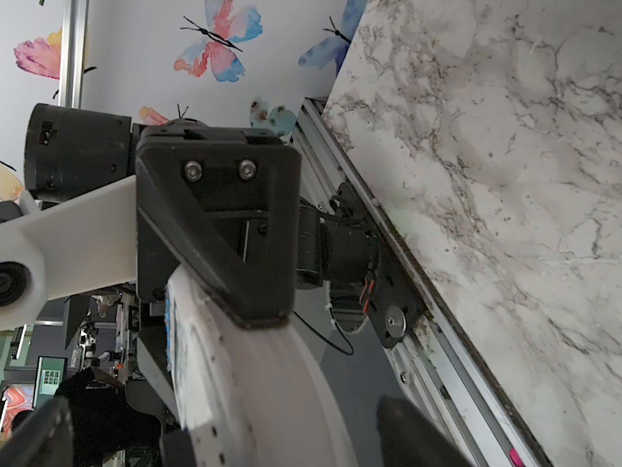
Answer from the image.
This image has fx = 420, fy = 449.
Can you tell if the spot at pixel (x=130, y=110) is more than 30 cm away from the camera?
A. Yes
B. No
A
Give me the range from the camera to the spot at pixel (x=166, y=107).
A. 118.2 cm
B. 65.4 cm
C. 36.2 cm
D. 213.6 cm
B
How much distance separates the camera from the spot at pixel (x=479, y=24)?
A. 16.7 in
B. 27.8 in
A
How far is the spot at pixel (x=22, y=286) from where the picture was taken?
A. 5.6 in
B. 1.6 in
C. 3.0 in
A
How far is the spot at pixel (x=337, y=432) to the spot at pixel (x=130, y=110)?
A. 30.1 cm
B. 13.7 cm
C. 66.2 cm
C
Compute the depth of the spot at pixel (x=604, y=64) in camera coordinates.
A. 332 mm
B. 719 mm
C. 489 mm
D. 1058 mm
A
